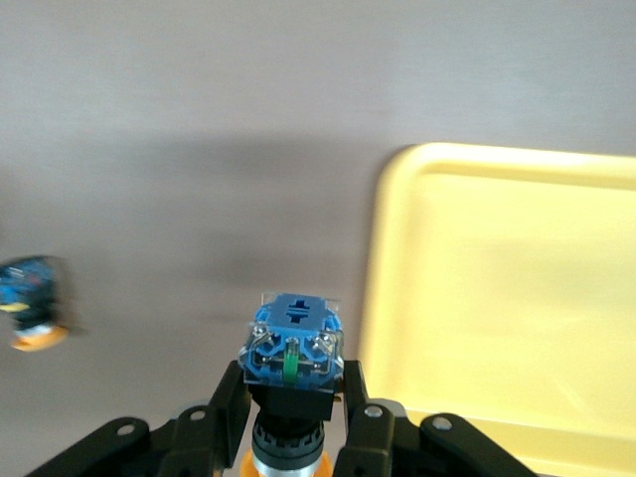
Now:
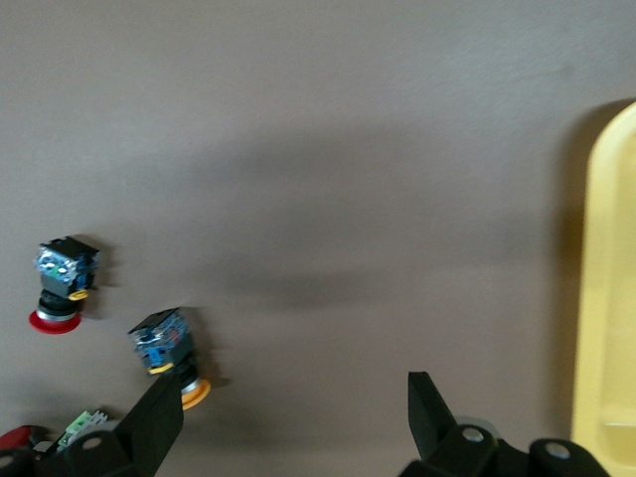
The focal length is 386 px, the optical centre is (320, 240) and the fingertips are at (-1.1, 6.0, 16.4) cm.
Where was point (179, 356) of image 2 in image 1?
[36, 299]
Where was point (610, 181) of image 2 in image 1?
[401, 206]
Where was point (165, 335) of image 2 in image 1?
[26, 278]
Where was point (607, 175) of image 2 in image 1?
[399, 200]
